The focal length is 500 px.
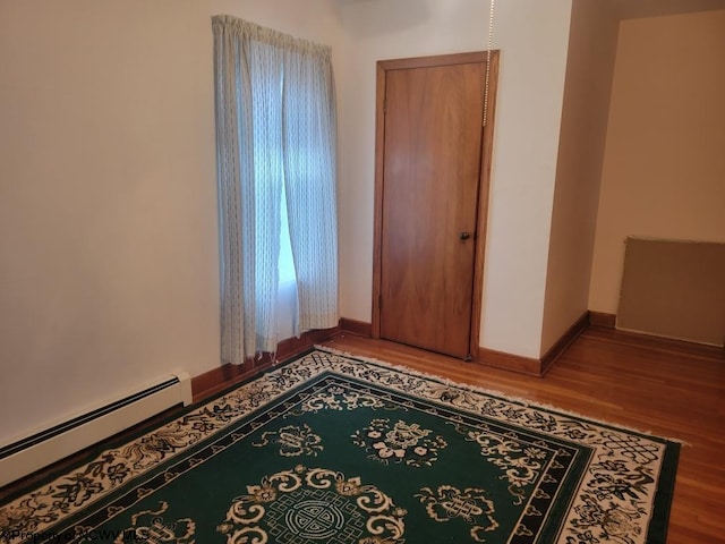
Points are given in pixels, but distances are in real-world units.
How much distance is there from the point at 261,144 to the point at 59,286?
1.39 metres

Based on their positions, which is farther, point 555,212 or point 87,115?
point 555,212

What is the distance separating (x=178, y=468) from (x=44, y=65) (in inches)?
72.4

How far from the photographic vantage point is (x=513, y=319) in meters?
3.48

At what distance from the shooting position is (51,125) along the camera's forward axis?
2156mm

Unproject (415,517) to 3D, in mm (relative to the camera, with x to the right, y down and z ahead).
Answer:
(211, 984, 2025)

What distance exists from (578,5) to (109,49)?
2644 mm

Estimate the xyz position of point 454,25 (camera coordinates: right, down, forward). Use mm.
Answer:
(615, -1642, 3363)

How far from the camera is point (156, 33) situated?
2525 millimetres

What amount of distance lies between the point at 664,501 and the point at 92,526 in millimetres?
2323

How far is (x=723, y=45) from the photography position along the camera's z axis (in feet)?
12.5

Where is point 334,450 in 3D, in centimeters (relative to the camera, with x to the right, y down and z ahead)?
(-14, 88, 248)

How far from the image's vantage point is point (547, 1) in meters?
3.03

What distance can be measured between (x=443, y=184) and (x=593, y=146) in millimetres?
1344

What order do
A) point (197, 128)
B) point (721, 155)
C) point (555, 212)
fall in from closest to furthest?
point (197, 128)
point (555, 212)
point (721, 155)

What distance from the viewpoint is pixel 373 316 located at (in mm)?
4094

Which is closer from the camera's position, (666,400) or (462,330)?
(666,400)

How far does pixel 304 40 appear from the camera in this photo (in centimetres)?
336

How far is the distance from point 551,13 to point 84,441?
135 inches

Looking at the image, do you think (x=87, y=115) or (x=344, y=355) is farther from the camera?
(x=344, y=355)

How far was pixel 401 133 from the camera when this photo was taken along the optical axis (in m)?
3.70

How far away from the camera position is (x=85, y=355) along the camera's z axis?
2418mm

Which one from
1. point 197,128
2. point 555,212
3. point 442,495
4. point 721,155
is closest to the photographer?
point 442,495
